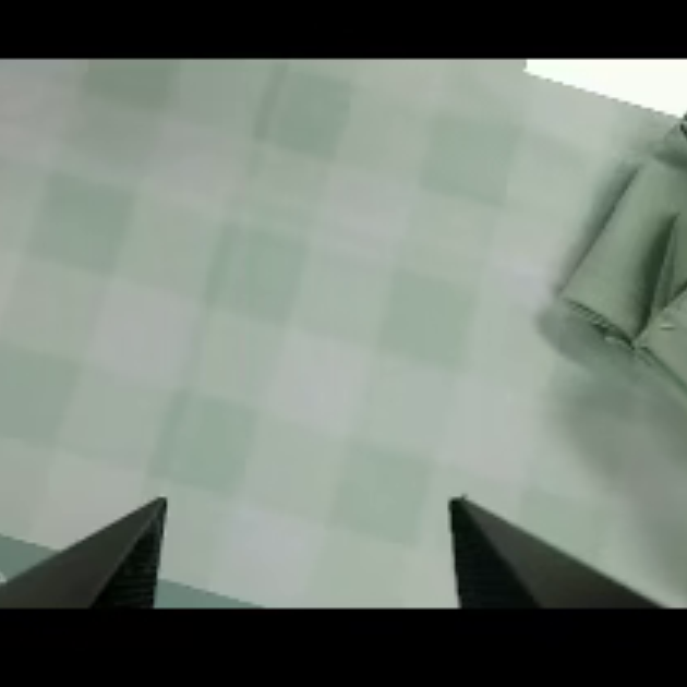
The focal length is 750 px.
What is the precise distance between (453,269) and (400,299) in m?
0.03

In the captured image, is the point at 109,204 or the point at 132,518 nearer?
the point at 132,518

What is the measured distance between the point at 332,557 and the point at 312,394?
0.232 ft

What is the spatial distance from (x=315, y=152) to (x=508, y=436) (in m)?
0.15

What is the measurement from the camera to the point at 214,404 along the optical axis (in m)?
0.32

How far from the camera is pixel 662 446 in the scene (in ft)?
1.12

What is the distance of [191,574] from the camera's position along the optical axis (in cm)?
31.0

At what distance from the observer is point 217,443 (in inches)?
12.60

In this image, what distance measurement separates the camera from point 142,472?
1.033ft

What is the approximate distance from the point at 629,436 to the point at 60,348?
0.831ft

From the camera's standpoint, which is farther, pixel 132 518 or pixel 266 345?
pixel 266 345

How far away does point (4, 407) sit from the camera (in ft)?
1.03

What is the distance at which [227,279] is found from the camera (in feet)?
1.09

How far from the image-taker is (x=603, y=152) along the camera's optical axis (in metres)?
0.36

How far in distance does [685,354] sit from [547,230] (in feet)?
0.27

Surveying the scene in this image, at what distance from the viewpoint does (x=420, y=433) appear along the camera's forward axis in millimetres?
330

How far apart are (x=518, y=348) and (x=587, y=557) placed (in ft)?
0.31

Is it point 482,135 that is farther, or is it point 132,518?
point 482,135

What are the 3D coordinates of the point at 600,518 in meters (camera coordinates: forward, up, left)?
(0.332, -0.077, -0.112)

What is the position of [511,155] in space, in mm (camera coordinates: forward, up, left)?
(357, 87, -78)

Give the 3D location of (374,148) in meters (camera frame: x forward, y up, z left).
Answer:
(0.350, 0.089, -0.014)
